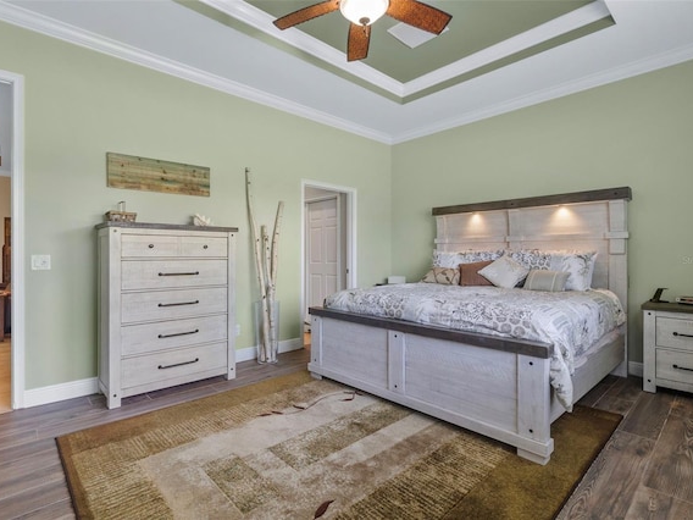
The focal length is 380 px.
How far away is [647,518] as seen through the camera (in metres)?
1.62

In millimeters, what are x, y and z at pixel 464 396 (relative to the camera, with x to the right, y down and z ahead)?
(714, 830, 2318)

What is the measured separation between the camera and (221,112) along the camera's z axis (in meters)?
3.73

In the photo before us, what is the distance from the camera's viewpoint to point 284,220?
4273 mm

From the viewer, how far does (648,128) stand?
344 cm

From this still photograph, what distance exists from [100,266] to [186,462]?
1747 mm

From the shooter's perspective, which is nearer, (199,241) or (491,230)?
(199,241)

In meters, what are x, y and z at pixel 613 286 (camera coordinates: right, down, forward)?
(2.45, 0.24, 3.55)

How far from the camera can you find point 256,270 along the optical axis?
13.0ft

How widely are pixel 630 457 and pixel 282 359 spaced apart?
9.55 feet

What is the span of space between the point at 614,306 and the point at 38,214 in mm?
4581

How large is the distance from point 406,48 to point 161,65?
2202mm

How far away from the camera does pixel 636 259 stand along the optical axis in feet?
11.5

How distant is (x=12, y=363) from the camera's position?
2.62 metres

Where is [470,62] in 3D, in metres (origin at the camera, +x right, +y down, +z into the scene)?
(1.19, -1.90, 3.67)

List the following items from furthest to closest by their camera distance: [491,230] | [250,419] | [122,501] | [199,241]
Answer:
[491,230] → [199,241] → [250,419] → [122,501]

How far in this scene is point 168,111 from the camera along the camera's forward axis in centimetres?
337

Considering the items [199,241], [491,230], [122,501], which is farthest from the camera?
[491,230]

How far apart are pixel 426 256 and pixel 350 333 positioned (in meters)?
2.46

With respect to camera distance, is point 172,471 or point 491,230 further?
point 491,230

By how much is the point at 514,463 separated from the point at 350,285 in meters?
3.32

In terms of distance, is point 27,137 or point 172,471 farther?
point 27,137

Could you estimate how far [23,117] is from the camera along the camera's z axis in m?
2.66
